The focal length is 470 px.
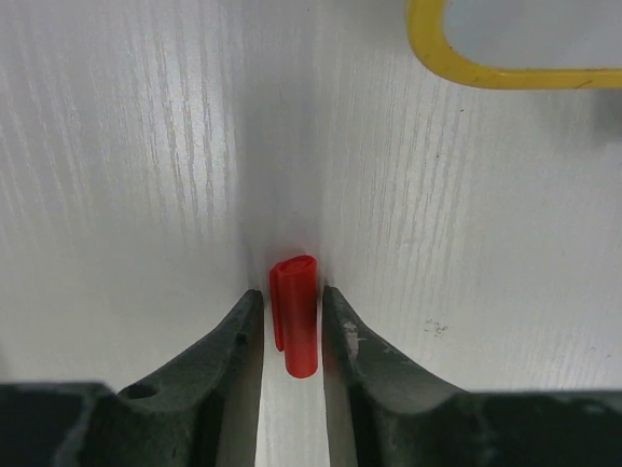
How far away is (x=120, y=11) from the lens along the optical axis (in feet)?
0.372

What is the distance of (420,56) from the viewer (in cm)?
8.6

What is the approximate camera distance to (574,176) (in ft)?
0.443

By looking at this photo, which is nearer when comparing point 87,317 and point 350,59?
point 350,59

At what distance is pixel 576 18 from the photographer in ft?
0.254

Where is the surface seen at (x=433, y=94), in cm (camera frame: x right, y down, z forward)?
(3.2, -3.7, 12.4)

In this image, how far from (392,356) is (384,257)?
5.6 cm

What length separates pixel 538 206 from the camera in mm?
139

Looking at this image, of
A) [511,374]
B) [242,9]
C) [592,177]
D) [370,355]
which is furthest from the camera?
[511,374]

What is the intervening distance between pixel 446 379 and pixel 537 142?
8.6cm

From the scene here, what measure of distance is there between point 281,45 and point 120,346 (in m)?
0.111

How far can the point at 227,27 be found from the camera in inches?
4.55

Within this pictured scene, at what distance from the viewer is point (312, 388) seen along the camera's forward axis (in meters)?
0.167

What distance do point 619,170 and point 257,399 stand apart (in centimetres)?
11.9

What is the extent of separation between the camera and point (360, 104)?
4.90 inches

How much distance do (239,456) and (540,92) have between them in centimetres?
11.5

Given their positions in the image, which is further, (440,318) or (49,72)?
(440,318)

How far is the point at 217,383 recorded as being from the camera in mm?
76

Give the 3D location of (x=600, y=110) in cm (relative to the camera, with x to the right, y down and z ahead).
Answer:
(7.8, -3.3, 12.7)

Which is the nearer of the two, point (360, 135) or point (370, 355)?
point (370, 355)

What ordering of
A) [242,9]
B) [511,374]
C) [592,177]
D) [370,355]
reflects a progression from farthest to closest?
[511,374] > [592,177] > [242,9] > [370,355]

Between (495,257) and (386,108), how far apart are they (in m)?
0.059

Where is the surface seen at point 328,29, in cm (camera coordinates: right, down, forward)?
(0.4, -5.1, 11.7)
